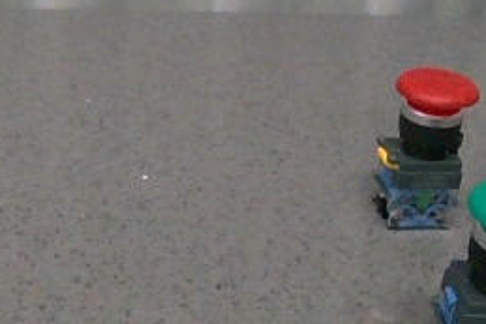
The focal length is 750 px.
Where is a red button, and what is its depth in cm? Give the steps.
Position in the image: (438, 92)
Endpoints: (398, 91), (479, 91)
Apparent size = 479 − 398 = 81 px
Physical size ≈ 3.6 cm
Depth = focal length × physical size ÷ apparent size = 750 × 3.6 ÷ 81 = 33.3 cm
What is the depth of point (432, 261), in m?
0.356
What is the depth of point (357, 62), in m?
0.570
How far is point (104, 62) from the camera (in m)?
0.566
